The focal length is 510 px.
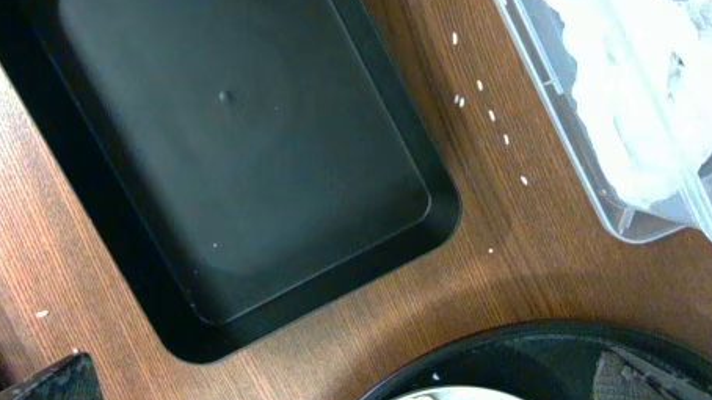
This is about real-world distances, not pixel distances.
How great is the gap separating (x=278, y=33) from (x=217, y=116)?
0.063 meters

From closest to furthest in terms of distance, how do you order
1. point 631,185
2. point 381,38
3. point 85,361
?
point 85,361, point 381,38, point 631,185

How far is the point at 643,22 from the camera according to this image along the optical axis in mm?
290

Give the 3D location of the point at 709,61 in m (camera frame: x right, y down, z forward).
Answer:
(0.209, -0.082, 0.301)

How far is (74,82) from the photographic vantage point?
30.7 cm

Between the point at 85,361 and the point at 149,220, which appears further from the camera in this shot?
the point at 149,220

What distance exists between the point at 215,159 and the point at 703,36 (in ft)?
0.987

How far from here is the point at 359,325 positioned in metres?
0.329

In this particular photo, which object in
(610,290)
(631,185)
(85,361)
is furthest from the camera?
(610,290)

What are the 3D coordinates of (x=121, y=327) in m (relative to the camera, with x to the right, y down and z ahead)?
(-0.150, 0.081, 0.323)

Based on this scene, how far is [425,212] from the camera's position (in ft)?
1.060

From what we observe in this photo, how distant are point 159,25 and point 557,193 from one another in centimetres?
26.9

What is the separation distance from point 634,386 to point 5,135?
0.353m

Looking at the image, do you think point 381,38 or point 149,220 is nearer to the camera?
point 381,38

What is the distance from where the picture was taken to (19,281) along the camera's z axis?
318mm

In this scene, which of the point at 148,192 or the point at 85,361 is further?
the point at 148,192

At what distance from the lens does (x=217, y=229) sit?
1.046 feet

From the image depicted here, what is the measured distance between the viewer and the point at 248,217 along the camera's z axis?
0.319 meters

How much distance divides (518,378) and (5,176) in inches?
13.80

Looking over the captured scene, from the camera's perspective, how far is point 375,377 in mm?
333

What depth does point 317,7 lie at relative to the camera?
30.9 cm

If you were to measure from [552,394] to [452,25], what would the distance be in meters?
0.247

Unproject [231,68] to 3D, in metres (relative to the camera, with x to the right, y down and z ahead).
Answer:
(-0.076, -0.081, 0.310)
